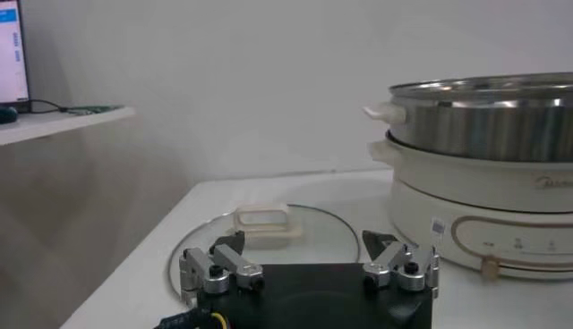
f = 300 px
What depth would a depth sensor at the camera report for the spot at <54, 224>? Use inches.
Roughly 33.9 inches from the viewpoint.

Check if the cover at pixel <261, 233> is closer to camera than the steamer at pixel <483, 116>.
no

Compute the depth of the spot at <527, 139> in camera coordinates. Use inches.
Depth: 11.2 inches.

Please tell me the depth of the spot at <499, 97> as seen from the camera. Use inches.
I'd estimate 11.4 inches.

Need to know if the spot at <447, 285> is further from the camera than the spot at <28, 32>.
no

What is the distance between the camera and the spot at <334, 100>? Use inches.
It's about 28.2 inches away.

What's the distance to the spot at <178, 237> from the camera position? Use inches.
Somewhere near 20.1 inches.

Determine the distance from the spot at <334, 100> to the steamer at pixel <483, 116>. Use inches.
It comes to 17.3 inches.

